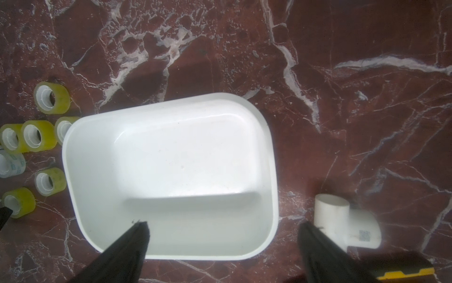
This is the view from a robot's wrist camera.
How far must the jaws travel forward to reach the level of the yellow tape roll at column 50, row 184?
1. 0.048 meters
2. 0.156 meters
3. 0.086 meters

2

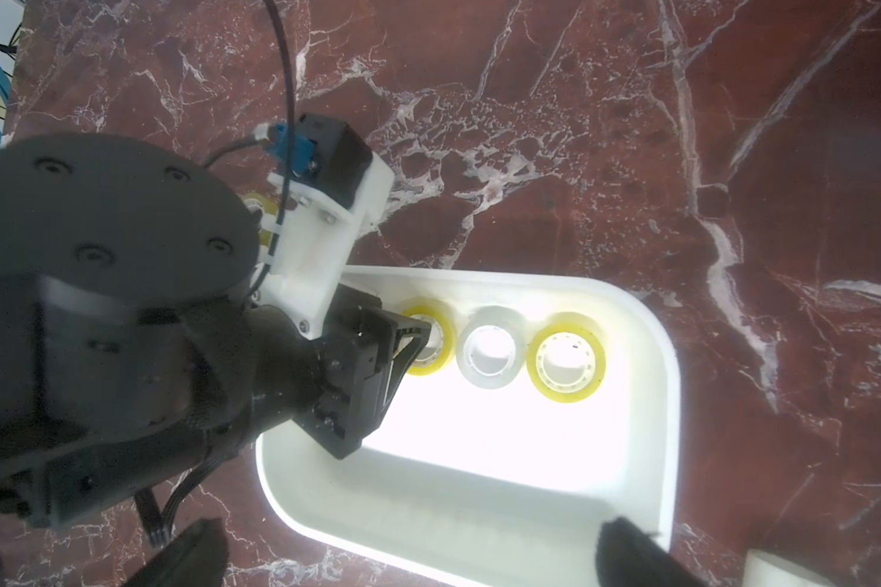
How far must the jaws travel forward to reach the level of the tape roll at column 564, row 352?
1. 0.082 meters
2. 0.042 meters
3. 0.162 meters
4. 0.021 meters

3

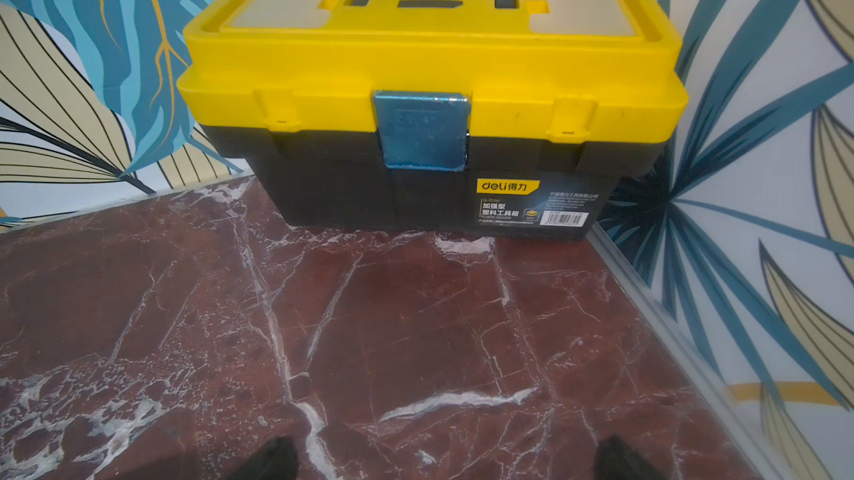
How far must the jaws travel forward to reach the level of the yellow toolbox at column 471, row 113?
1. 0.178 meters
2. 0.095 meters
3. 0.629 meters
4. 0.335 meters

1

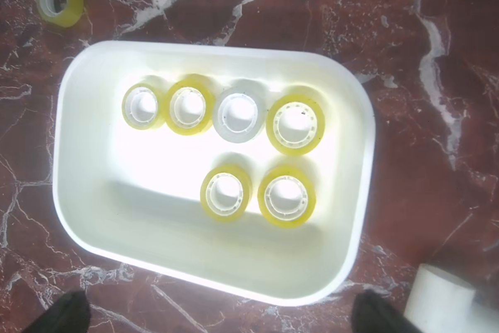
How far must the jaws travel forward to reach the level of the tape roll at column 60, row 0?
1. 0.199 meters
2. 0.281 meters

2

